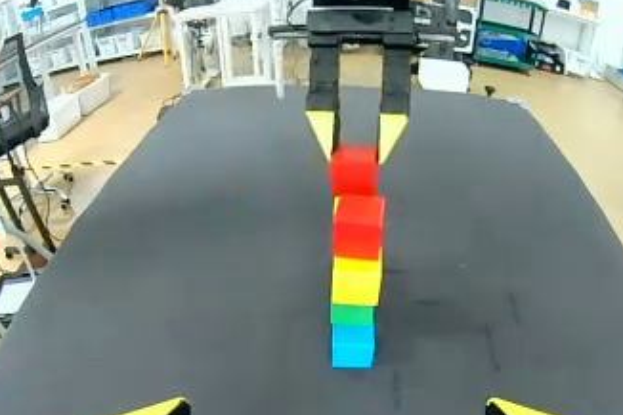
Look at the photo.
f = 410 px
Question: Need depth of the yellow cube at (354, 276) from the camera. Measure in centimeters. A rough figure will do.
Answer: Looks like 26 cm.

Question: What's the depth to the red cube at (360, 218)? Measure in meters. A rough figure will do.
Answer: It's roughly 0.24 m from the lens.

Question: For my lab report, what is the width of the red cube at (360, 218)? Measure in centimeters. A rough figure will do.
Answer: My estimate is 3 cm.

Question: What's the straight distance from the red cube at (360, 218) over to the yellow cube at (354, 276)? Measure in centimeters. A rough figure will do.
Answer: About 4 cm.

